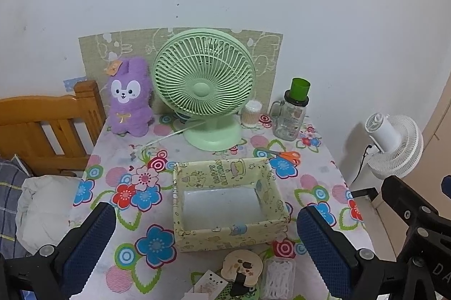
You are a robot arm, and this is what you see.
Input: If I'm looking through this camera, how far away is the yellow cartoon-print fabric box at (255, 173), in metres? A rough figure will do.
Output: 0.47 metres
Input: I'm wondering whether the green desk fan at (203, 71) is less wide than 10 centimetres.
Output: Nope
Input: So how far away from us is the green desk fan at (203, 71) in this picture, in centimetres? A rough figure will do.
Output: 40 centimetres
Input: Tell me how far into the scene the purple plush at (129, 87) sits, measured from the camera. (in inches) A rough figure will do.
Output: 22 inches
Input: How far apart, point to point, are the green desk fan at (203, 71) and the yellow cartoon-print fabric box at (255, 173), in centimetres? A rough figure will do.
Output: 24 centimetres
